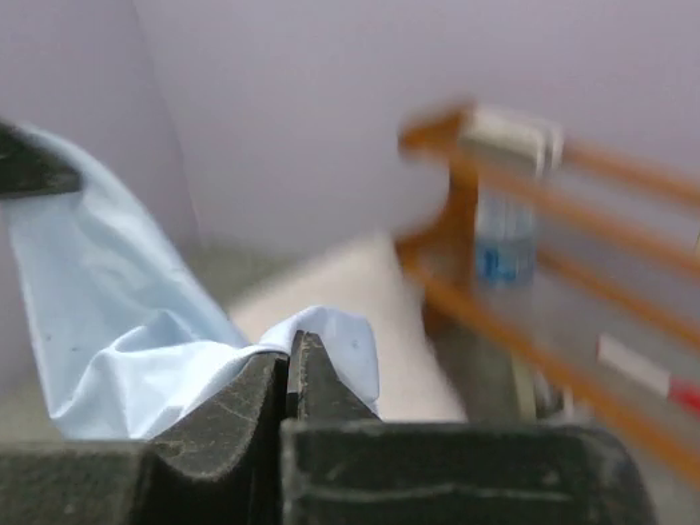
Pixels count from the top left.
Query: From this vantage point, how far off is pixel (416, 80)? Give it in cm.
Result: 73.7 cm.
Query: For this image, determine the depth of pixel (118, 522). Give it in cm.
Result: 3.0 cm.
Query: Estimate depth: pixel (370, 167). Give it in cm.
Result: 84.3 cm.
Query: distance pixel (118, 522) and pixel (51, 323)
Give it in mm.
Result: 336 mm.
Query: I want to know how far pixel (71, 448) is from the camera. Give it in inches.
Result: 1.3 in.
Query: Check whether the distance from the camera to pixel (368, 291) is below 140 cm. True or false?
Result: True.
